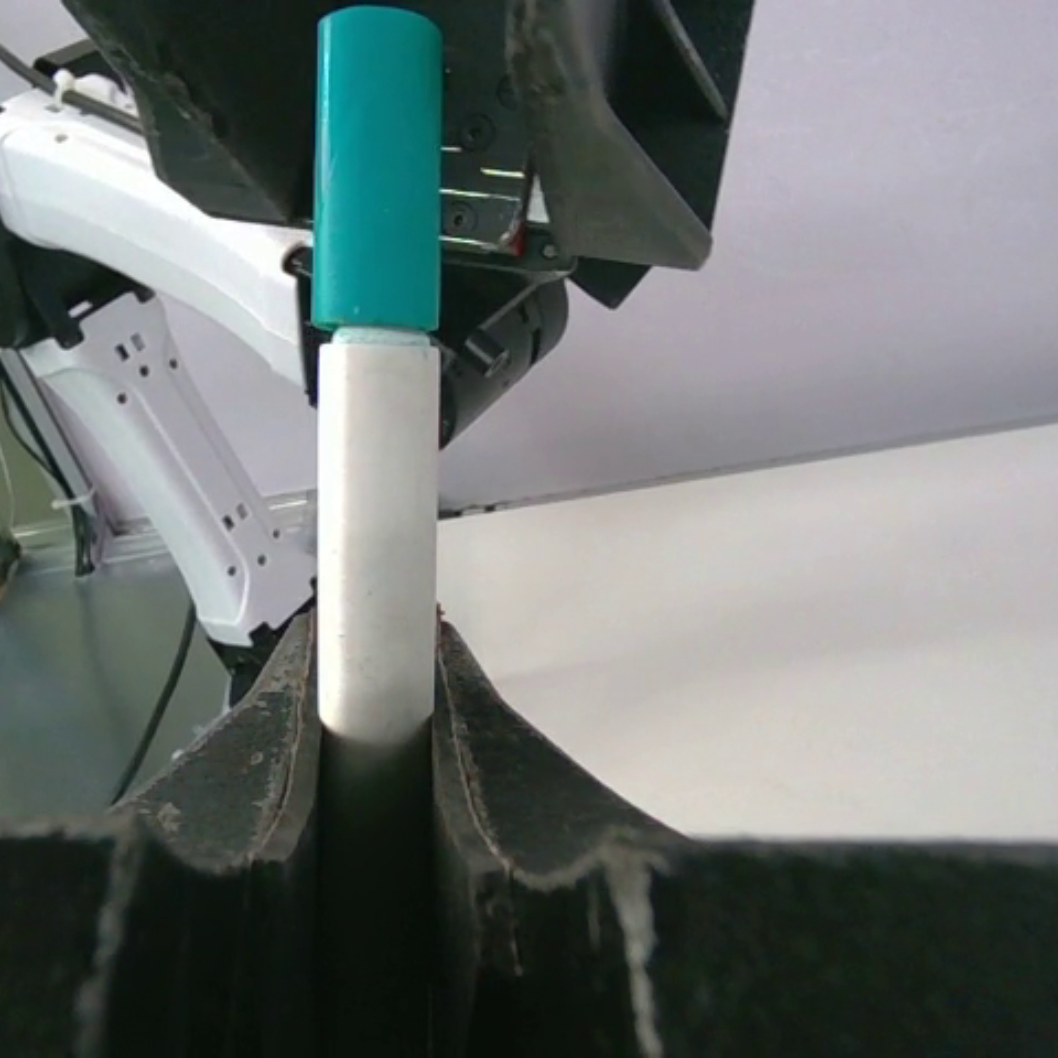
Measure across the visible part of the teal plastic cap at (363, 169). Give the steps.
True span ≈ 1.2 cm
Edge pixels: (316, 169), (439, 169)
Apparent span = 439 - 316 = 123 px
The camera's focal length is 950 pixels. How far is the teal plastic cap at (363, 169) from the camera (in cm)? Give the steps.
Distance from the camera = focal length · true span / apparent span = 950 · 1.2 / 123 = 9.3 cm
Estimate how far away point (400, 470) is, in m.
0.095
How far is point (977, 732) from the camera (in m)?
0.551
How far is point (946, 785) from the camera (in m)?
0.530
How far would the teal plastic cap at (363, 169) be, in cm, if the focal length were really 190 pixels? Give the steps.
Distance from the camera = focal length · true span / apparent span = 190 · 1.2 / 123 = 1.9 cm
